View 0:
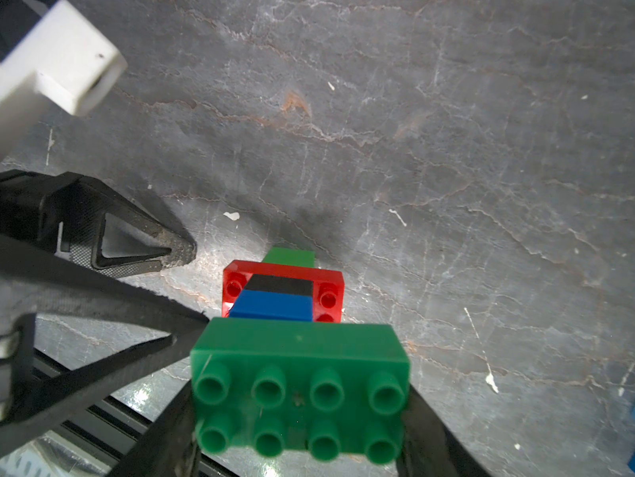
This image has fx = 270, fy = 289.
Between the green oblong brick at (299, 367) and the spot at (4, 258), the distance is 0.087 m.
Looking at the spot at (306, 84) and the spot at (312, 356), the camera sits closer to the spot at (312, 356).
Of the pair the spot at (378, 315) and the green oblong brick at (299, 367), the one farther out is the spot at (378, 315).
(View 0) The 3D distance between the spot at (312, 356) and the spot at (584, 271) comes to 0.211 m.
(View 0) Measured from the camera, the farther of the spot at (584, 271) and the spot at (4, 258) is the spot at (584, 271).
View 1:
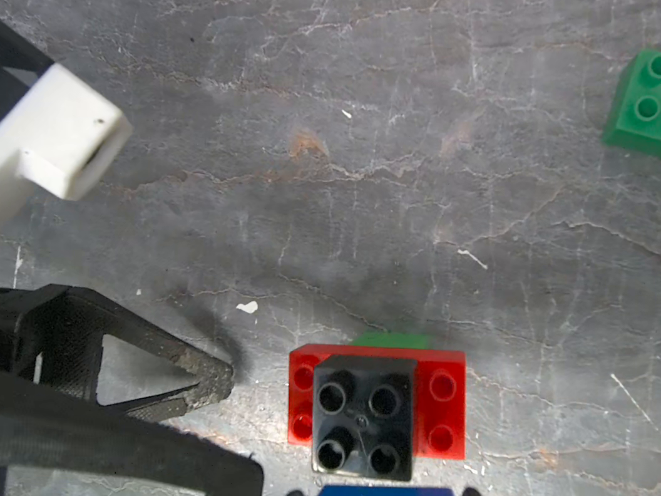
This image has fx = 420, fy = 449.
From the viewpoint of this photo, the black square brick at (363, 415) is 0.127 m away.
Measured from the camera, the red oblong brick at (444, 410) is 0.140 m away.
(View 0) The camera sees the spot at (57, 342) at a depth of 0.211 m.
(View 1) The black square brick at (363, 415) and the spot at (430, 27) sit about 0.171 m from each other.
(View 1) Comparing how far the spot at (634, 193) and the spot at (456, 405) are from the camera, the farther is the spot at (634, 193).
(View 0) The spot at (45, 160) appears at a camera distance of 0.184 m.
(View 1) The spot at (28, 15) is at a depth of 0.275 m.
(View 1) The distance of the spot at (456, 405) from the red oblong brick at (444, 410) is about 0.004 m.
